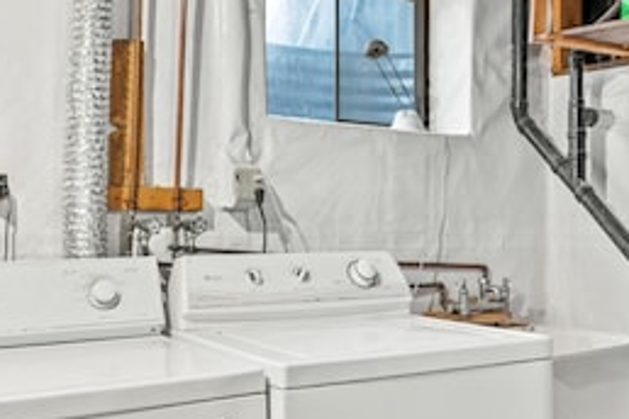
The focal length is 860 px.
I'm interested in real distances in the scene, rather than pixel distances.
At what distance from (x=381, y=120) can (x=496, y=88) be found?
45 cm

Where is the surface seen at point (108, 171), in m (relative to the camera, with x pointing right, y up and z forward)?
(-0.54, 0.10, 2.32)

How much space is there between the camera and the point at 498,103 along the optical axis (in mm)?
3209

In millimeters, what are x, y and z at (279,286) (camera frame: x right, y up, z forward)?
(-89, -205, 2289)

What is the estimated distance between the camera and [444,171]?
306 cm

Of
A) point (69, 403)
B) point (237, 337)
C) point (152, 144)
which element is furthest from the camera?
point (152, 144)

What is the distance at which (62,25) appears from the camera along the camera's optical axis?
91.5 inches

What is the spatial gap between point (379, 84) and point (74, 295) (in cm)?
159

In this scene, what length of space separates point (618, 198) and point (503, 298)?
1.85 feet

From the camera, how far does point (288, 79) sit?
303 cm

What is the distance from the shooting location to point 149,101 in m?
2.45

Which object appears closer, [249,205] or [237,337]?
[237,337]

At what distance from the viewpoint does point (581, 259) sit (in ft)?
10.5

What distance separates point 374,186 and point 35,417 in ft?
5.46

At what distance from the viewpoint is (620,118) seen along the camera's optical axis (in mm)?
3066

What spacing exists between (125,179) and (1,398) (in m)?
1.00

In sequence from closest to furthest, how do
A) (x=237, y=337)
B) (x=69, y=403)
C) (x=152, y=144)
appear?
(x=69, y=403) → (x=237, y=337) → (x=152, y=144)

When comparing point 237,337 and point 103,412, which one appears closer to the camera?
point 103,412

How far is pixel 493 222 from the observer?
317 cm

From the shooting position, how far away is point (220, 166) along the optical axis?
254 centimetres

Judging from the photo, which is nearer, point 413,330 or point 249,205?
point 413,330

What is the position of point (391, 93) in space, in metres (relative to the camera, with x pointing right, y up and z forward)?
(0.30, 0.44, 3.27)

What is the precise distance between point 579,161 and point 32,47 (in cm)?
194
